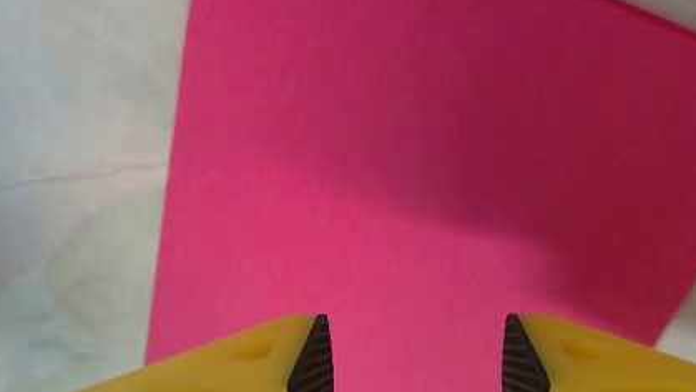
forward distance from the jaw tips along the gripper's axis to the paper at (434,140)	0.9 in
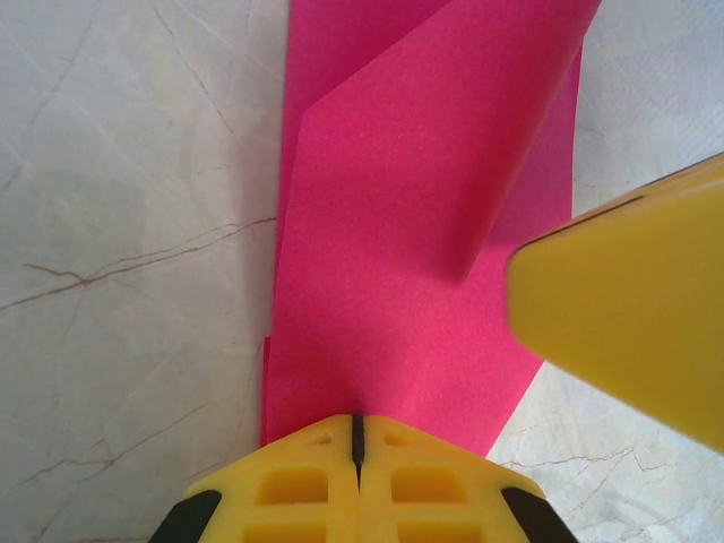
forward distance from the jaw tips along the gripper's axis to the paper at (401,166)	1.1 in
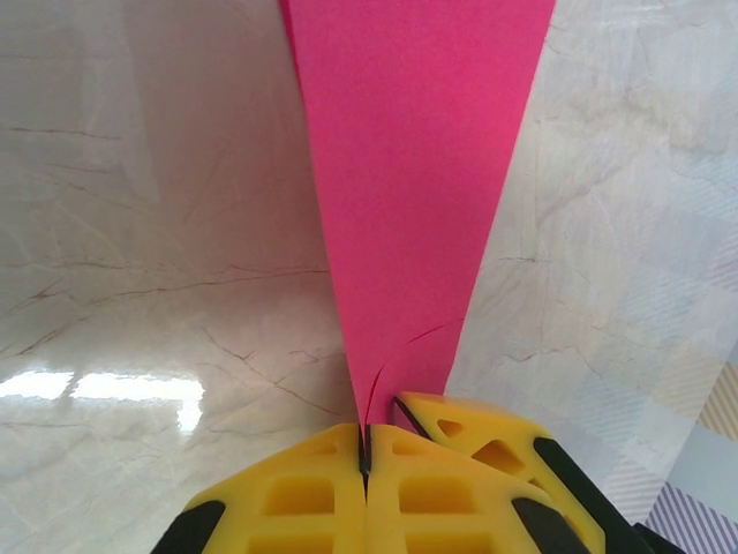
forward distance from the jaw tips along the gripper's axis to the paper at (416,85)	2.7 in
